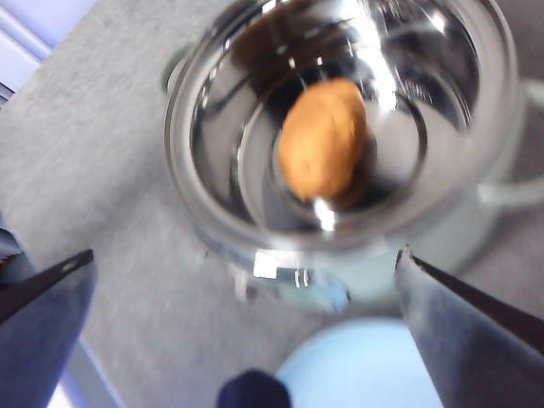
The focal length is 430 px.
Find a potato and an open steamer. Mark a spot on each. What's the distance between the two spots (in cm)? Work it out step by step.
Potato: at (321, 139), depth ≈ 30.4 cm
Open steamer: at (222, 228), depth ≈ 27.4 cm
Difference across the image ≈ 9.1 cm
Depth difference = 30.4 − 27.4 = 3.0 cm
Distance = √(difference across the image² + depth difference²) = √(9.1² + 3.0²) = 9.6 cm
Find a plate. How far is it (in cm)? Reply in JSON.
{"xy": [364, 370], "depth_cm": 32.0}
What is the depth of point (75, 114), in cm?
60.6
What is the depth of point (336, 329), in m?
0.345
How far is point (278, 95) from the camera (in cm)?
37.8
